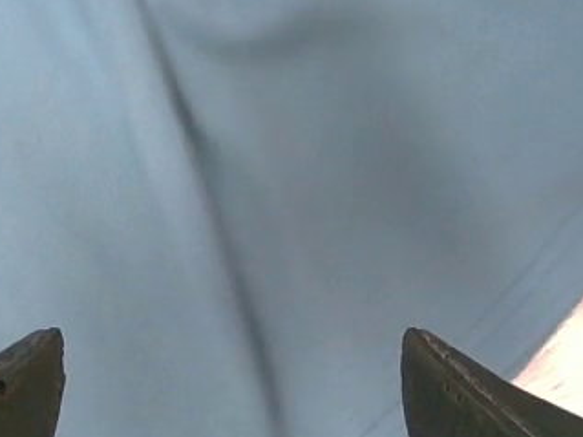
**Question:** I'm checking: the point at (402, 156) further than 40 centimetres from the camera?
**Answer:** no

**Question:** How far is the point at (476, 284) from where the picture was taken?
**Answer:** 22.6 centimetres from the camera.

**Question:** Along the viewing direction, how far away is the point at (234, 434)?
**Answer:** It's about 24.1 centimetres away.

**Question:** Judging from the image, how far is the point at (552, 346) from the point at (476, 284)?
**Answer:** My estimate is 3.1 centimetres.

**Question:** What's the depth to the point at (541, 302)?
**Answer:** The camera is 22.5 centimetres from the point at (541, 302).

**Question:** Estimate depth: the point at (552, 346).
**Answer:** Close to 22.7 centimetres.

**Question:** I need to know: is the point at (183, 10) over 42 centimetres from the camera?
**Answer:** no

**Question:** How far is the point at (267, 11) from me, looking through this camera?
**Answer:** Close to 21.9 centimetres.

